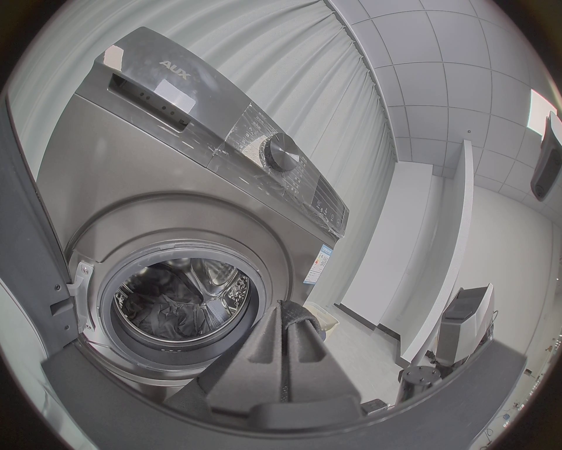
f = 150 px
<question>am i right that the spot at pixel (401, 249) is further from camera than the spot at pixel (198, 238)
Yes or no?</question>
<answer>yes</answer>
<question>am i right that the spot at pixel (200, 285) is further from camera than the spot at pixel (293, 263)
Yes or no?</question>
<answer>yes</answer>
<question>am i right that the spot at pixel (161, 327) is further from camera than the spot at pixel (409, 168)
Yes or no?</question>
<answer>no</answer>
<question>I'm wondering how far the spot at pixel (401, 249) is from the spot at pixel (161, 327).</question>
<answer>277.3 centimetres</answer>
<question>Where along the depth axis is the spot at pixel (260, 171), counting from the camera?</question>
<answer>20.9 centimetres</answer>
<question>Please give distance of the spot at pixel (198, 238) from the spot at pixel (260, 171).</question>
<answer>12.9 centimetres</answer>
<question>how far between the spot at pixel (293, 263) and the spot at pixel (200, 285)</question>
<answer>40.6 centimetres</answer>
